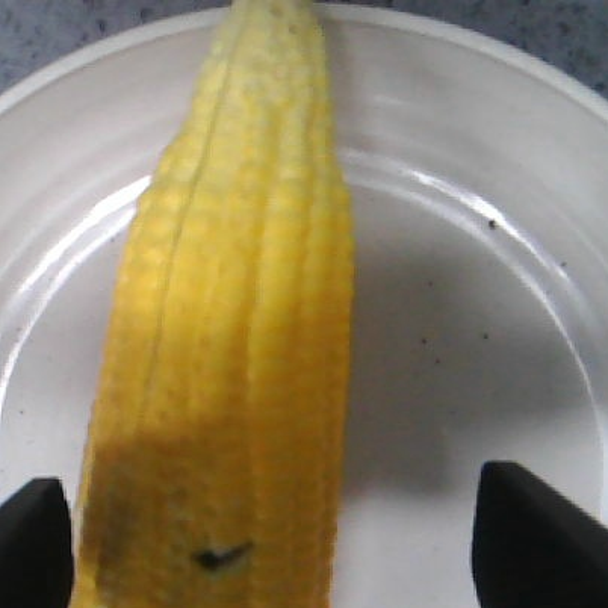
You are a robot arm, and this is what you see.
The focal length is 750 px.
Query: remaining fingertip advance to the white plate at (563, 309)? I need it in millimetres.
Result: Something like 51 millimetres.
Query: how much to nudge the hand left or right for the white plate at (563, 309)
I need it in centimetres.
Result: Should be 6.4 centimetres to the right.
